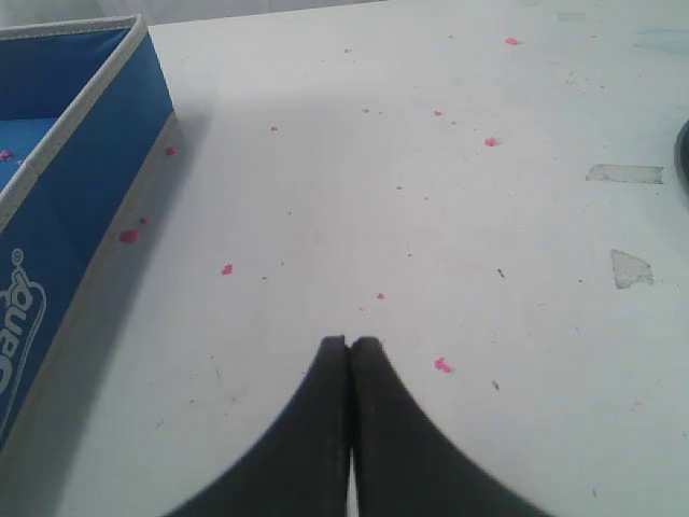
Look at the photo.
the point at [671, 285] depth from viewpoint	30 cm
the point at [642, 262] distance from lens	32 cm
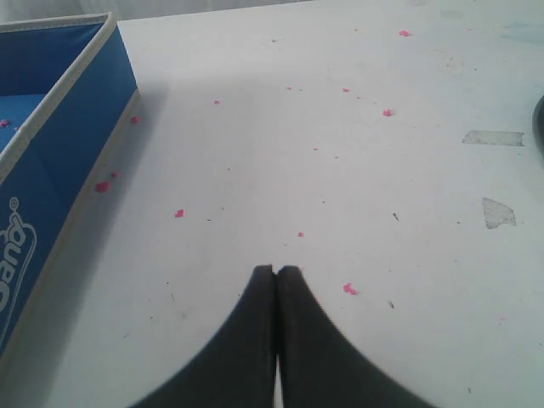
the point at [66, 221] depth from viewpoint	33 cm
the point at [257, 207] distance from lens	34 cm
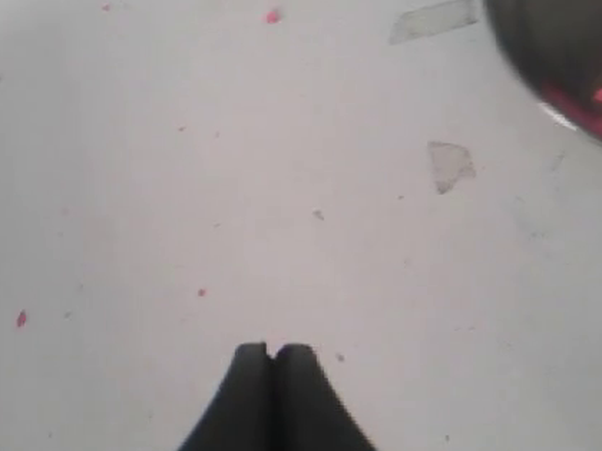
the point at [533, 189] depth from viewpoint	37 cm
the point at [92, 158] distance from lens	41 cm
